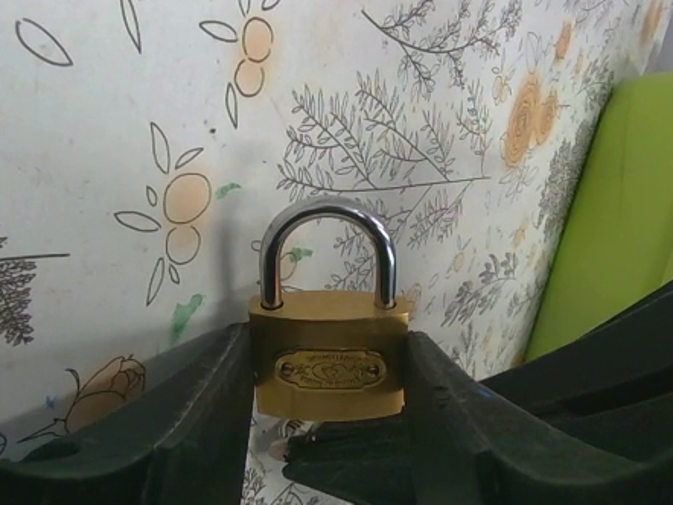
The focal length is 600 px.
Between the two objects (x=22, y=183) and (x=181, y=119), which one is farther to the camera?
(x=181, y=119)

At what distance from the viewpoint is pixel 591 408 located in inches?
6.48

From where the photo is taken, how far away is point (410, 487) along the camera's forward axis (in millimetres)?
75

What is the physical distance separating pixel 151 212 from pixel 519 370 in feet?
0.380

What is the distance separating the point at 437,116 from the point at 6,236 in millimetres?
152

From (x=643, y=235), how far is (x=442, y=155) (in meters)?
0.238

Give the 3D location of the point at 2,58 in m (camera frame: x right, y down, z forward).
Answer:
(-0.048, -0.028, 0.085)

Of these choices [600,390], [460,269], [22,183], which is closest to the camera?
[22,183]

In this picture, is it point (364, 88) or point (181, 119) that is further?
point (364, 88)

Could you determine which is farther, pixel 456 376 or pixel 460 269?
pixel 460 269

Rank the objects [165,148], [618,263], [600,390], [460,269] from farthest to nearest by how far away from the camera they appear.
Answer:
[618,263] → [460,269] → [600,390] → [165,148]

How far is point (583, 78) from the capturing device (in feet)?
1.199

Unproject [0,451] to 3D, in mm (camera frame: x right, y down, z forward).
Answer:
(-59, 35, 102)

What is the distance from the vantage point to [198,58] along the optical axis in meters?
0.115

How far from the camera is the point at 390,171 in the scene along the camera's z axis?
0.193 meters

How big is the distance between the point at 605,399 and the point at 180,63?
0.138 metres

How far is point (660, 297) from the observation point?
0.170 m

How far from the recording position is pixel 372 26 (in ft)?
0.528

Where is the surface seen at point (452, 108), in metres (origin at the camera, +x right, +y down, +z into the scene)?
(0.042, -0.052, 0.219)

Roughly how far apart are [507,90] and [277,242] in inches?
6.70

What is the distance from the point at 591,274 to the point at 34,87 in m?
0.401

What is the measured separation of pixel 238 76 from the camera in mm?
125

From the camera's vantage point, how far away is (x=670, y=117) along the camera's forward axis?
39.3 cm
